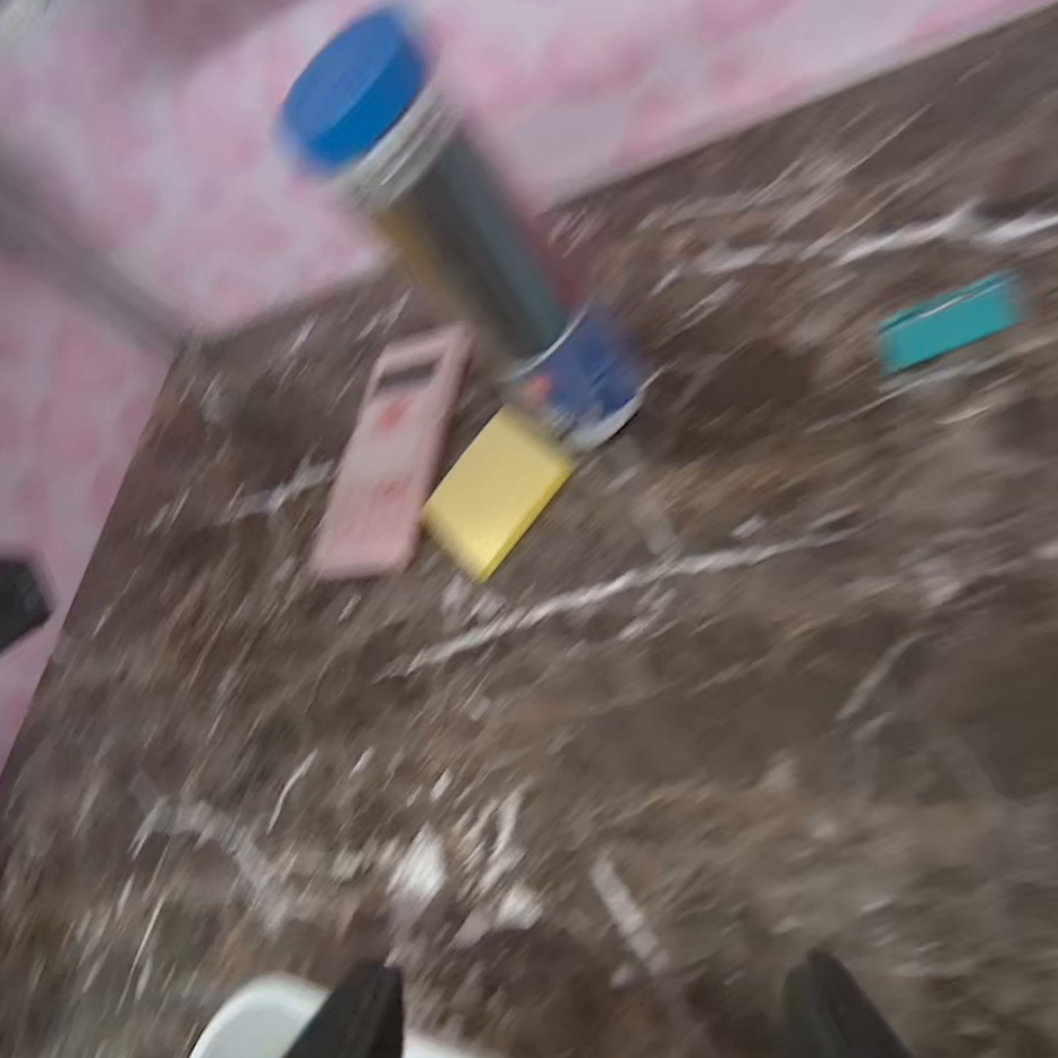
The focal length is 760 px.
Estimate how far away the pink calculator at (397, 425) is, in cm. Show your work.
Real size ≈ 16.8 cm
Opposite edges: (356, 576), (422, 336)
Size in the image = sqrt((422 - 356)^2 + (576 - 336)^2) = 249 px
Depth = focal length * real size / size in the image = 760 * 16.8 / 249 = 51.3 cm
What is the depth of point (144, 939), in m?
0.461
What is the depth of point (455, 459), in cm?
49.2
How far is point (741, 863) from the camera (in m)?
0.303
